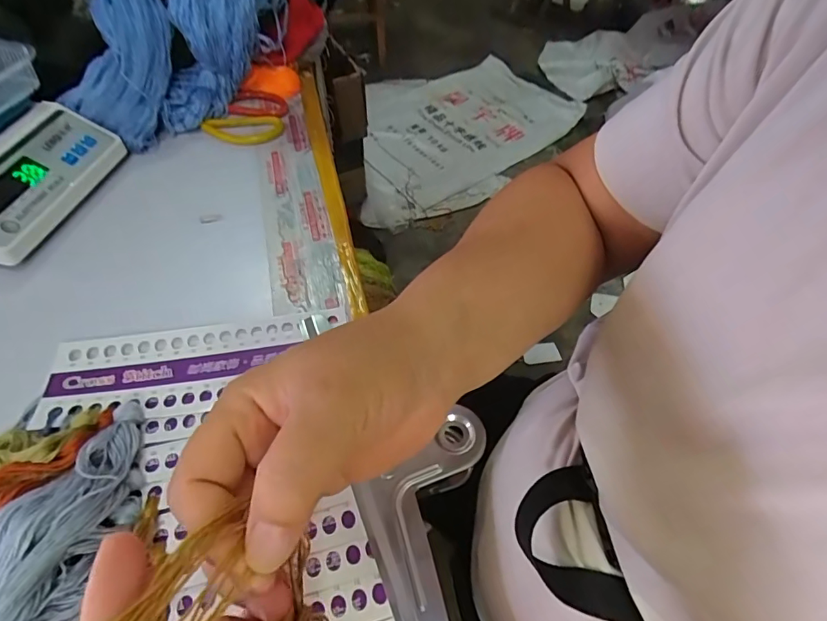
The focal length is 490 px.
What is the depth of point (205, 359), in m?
0.41
